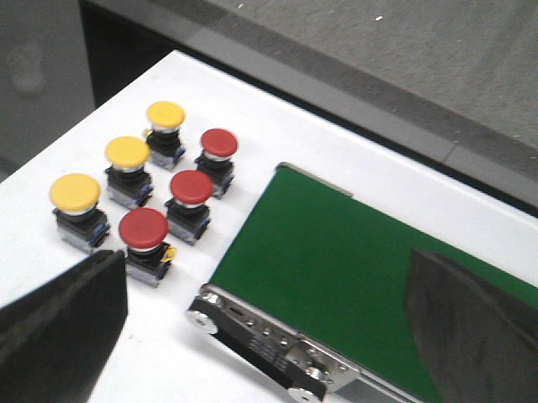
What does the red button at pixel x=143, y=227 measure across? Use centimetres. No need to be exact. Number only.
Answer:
4
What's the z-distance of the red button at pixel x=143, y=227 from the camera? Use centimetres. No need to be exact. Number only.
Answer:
33
